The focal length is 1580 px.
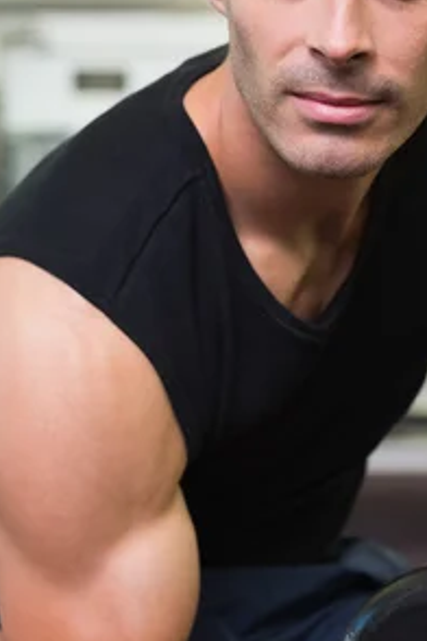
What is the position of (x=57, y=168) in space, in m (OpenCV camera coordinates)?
(-0.13, -0.13, 1.36)

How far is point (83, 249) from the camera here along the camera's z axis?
127 cm

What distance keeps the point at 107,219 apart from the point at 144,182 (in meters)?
0.05

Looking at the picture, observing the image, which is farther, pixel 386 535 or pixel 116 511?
pixel 386 535

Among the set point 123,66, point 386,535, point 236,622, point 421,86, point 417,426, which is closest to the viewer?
point 421,86

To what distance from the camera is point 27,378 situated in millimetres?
1214

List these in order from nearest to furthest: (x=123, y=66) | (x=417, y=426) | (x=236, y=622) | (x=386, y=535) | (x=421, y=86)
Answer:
1. (x=421, y=86)
2. (x=236, y=622)
3. (x=386, y=535)
4. (x=417, y=426)
5. (x=123, y=66)

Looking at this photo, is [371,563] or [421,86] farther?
[371,563]

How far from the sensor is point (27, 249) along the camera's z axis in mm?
1274

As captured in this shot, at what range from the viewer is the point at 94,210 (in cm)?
130

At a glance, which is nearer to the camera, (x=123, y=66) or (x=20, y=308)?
(x=20, y=308)

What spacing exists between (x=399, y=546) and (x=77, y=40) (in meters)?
5.21

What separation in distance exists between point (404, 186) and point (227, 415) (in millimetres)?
276

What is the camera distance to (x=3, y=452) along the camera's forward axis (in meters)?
1.22

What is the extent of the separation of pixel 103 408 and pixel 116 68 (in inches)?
260

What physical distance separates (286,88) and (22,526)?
1.29 ft

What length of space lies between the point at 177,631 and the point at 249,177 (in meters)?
0.38

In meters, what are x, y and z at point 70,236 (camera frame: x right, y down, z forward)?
(-0.12, -0.07, 1.28)

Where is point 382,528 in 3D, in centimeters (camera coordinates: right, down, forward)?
(36, 45, 341)

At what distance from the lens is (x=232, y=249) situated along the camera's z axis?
133cm

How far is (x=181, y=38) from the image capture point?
7.75 metres

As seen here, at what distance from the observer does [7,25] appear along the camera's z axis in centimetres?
822

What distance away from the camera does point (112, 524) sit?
123 centimetres
